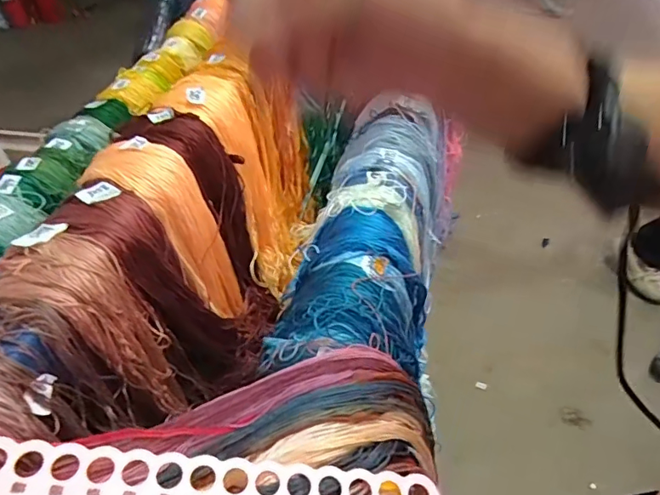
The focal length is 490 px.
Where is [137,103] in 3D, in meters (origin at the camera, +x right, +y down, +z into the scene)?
(-0.253, -0.190, 0.643)

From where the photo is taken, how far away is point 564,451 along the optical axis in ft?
4.157

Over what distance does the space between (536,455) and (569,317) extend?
42.2cm

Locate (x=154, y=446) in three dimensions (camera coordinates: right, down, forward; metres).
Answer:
(-0.095, 0.108, 0.265)

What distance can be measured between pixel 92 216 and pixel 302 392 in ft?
0.630

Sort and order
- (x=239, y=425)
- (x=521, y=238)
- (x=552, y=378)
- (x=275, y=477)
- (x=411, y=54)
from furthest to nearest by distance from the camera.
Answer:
(x=521, y=238), (x=552, y=378), (x=239, y=425), (x=275, y=477), (x=411, y=54)

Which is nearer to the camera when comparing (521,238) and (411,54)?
(411,54)

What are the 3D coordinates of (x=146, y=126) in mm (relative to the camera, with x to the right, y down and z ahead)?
(-154, -102, 411)

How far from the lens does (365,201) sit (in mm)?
427

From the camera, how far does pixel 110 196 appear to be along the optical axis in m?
0.352

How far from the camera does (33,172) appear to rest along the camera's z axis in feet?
1.695

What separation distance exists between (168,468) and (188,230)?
207 millimetres

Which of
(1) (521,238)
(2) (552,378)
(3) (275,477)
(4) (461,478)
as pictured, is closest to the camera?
(3) (275,477)

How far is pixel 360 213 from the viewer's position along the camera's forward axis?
41.6cm

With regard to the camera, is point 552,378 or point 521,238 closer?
point 552,378

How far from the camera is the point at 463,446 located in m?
1.268

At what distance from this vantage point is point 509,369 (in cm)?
141.3

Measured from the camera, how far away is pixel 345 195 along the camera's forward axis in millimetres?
439

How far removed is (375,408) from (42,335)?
198 mm

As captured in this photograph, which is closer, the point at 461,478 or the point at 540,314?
the point at 461,478

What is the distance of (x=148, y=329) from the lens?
0.362 m

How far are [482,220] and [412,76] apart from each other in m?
1.630

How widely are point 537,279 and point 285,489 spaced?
181.2 centimetres
